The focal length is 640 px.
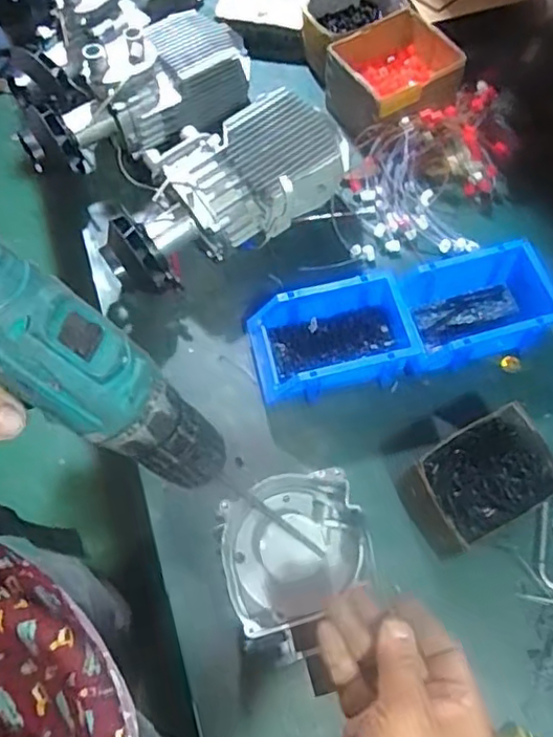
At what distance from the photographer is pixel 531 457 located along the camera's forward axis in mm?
654

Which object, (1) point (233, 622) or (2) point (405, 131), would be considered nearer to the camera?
(1) point (233, 622)

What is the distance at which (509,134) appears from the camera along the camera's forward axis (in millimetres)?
853

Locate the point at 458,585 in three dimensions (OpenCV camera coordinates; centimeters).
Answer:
(19.8, 23.5, 70.2)

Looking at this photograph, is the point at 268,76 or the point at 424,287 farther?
the point at 268,76

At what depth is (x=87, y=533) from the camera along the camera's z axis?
1.454m

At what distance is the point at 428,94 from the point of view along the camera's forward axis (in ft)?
3.021

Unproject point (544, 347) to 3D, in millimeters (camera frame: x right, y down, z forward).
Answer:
(330, -26, 781)

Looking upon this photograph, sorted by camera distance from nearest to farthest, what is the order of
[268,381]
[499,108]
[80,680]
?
[80,680], [268,381], [499,108]

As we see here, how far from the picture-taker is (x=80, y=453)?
61.89 inches

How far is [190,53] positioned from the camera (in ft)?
2.812

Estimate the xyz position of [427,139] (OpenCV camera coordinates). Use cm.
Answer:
(20.9, -31.5, 86.4)

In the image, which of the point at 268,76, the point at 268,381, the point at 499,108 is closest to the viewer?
the point at 268,381

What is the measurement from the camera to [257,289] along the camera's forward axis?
853mm

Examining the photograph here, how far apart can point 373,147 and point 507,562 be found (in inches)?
22.02

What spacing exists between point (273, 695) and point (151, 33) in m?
0.821

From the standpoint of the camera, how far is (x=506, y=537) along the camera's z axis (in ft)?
2.296

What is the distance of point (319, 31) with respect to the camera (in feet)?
3.052

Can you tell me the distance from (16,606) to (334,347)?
0.506 m

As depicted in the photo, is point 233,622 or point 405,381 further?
point 405,381

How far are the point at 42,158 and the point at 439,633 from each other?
0.760 m

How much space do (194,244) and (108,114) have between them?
207 mm

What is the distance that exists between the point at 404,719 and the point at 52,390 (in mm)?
254
